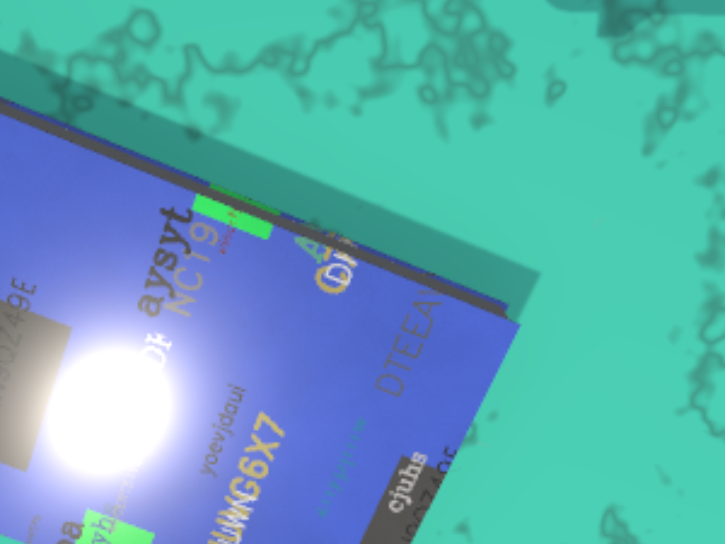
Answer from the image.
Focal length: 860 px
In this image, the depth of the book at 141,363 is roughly 28.3 centimetres.
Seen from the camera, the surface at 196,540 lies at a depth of 29.8 centimetres.
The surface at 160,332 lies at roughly 28.0 centimetres from the camera.
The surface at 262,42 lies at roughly 28.4 centimetres from the camera.
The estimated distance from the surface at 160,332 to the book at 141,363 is 1.3 centimetres.
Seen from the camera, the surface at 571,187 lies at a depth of 29.5 centimetres.
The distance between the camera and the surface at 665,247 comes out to 29.9 centimetres.
